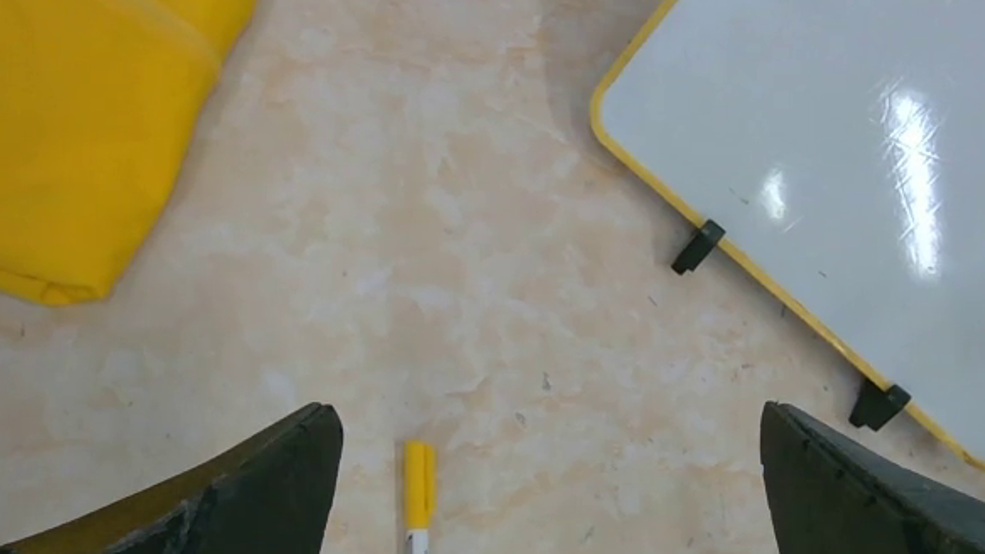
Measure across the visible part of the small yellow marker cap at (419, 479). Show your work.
Real size ≈ 3.9 cm
Endpoints: (419, 441), (419, 527)
Size in pixels = 527 − 441 = 86 px
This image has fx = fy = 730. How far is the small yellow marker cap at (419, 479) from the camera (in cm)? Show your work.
Distance = focal length × real size ÷ size in pixels = 730 × 3.9 ÷ 86 = 33.1 cm
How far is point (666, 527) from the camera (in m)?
0.39
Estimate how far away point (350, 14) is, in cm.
42.4
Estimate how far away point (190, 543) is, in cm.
8.7
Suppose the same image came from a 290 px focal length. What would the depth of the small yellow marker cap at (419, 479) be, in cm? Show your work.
Distance = focal length × real size ÷ size in pixels = 290 × 3.9 ÷ 86 = 13.2 cm
